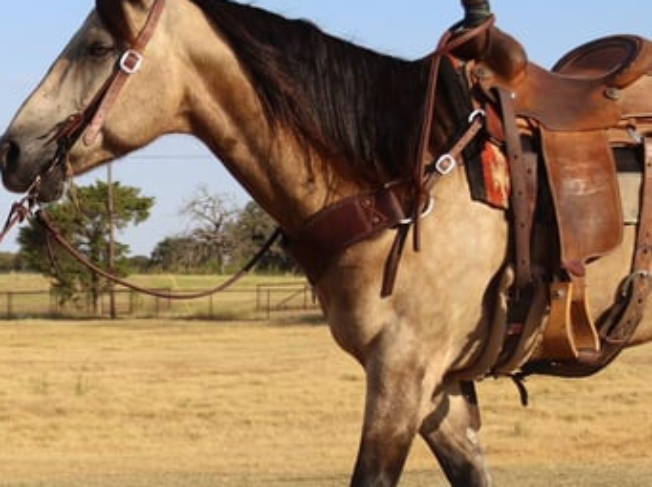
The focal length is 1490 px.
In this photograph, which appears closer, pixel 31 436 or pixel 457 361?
pixel 457 361

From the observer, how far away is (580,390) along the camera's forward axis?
28541 mm

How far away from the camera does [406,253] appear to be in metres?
5.82

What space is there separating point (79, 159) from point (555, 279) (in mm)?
1950

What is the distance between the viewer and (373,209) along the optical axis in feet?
19.1

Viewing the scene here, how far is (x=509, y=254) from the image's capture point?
19.7 feet

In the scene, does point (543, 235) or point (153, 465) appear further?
point (153, 465)

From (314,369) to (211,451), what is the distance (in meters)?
12.1

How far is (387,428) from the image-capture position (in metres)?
5.74

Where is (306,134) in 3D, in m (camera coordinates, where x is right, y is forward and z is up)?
(-0.08, 5.95, 0.43)

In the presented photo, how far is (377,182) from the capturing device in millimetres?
5915

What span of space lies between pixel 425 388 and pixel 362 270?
52 centimetres

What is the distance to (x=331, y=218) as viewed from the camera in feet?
19.2

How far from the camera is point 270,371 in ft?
111

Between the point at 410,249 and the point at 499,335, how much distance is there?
21.8 inches

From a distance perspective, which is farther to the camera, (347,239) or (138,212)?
(138,212)

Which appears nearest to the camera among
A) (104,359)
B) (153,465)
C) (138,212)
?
(153,465)

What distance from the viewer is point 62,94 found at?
5742 mm

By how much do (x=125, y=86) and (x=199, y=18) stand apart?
484mm

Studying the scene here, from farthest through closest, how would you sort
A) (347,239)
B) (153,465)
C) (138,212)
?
(138,212)
(153,465)
(347,239)

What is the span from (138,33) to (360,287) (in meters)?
1.30

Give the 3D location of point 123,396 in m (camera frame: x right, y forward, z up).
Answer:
(-3.94, 28.76, -2.97)

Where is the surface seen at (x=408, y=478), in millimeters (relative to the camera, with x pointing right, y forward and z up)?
(808, 14513, -2304)
